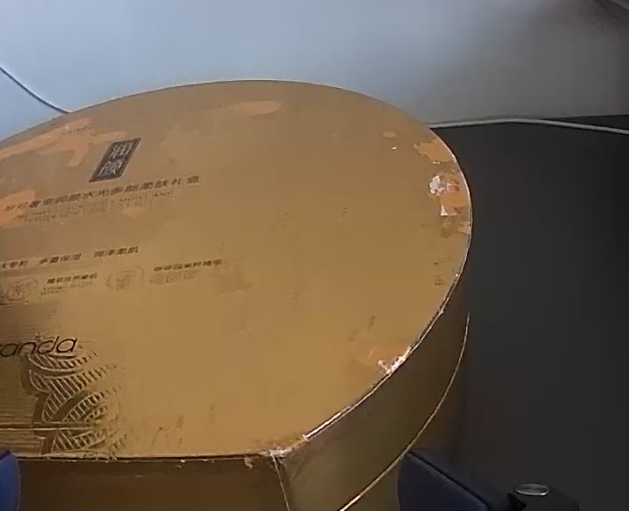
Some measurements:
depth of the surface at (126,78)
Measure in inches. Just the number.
23

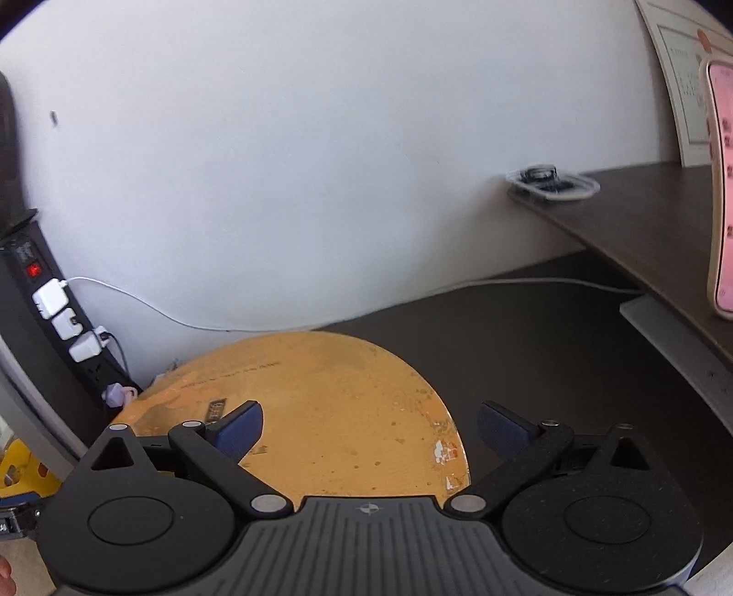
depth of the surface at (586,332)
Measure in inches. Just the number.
13

